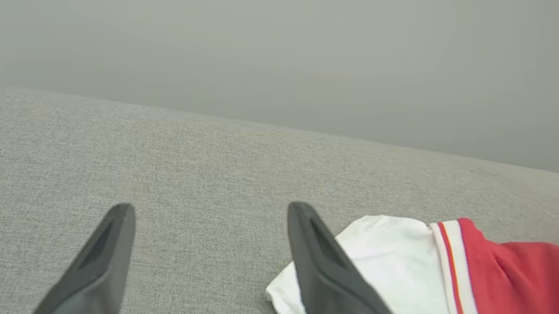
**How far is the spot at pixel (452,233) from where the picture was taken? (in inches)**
11.3

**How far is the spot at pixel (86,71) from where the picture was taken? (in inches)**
24.3

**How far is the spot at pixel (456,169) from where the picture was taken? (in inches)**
18.7

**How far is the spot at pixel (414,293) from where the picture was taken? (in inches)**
10.0

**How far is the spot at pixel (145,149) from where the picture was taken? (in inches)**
12.6

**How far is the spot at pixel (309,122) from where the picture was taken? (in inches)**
28.0

